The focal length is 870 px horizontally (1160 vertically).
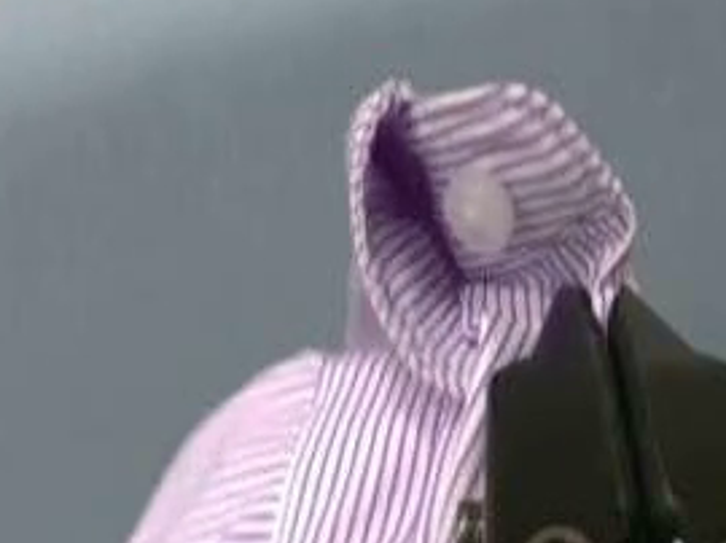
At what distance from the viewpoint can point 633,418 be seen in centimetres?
11.2

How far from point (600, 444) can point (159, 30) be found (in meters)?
0.39

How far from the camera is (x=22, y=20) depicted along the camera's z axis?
1.556 ft

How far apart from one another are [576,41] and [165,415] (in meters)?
0.27

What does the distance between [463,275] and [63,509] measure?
41.3 cm

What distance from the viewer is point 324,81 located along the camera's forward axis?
464 millimetres

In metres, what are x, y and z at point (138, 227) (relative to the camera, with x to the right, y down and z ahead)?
(-0.111, -0.016, 0.473)

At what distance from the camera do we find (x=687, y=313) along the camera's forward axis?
529 millimetres

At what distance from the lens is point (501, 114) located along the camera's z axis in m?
0.14

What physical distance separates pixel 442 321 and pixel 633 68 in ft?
1.20

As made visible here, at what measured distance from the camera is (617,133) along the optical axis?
1.604ft

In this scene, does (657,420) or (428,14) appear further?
(428,14)

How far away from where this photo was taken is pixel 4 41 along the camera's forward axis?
46.9cm

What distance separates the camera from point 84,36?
0.47 metres

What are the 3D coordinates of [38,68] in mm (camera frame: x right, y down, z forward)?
(-154, -72, 462)

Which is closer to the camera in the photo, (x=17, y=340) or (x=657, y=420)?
(x=657, y=420)

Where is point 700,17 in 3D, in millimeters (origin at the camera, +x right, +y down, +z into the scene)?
(190, -108, 475)

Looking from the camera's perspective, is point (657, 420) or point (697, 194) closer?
point (657, 420)

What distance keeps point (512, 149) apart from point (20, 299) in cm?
38.7

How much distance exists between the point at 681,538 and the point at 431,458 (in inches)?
2.33

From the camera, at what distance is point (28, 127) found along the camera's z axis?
456 millimetres
